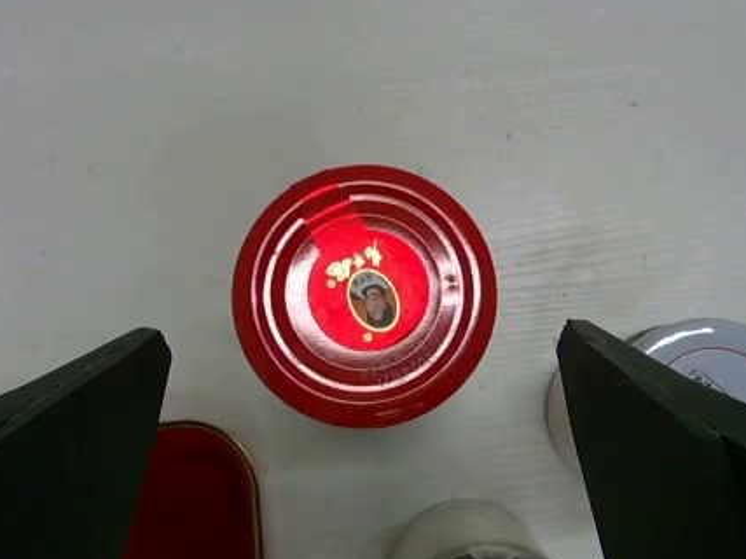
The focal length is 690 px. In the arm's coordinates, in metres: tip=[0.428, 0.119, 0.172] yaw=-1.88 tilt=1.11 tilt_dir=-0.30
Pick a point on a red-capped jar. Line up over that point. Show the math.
Red-capped jar: pixel (364, 276)
Spot straight below the gripper: (365, 350)
Error right in the image ~ 0.000 m
Error up in the image ~ 0.018 m
Image right, in the arm's axes = (cos(yaw), sin(yaw)) = (cos(-1.88), sin(-1.88)) = (-0.304, -0.953)
Image up, in the arm's axes = (-sin(yaw), cos(yaw)) = (0.953, -0.304)
Move = error right * image right + error up * image up = 0.000 * (-0.304, -0.953) + 0.018 * (0.953, -0.304) = (0.017, -0.005) m
New position = tip + move = (0.428, 0.119) + (0.017, -0.005) = (0.445, 0.114) m
Length of the move = sqrt(0.017**2 + (-0.005)**2) = 0.018 m
Lined up already (within 0.02 m)? 0.018 < 0.02, so yes
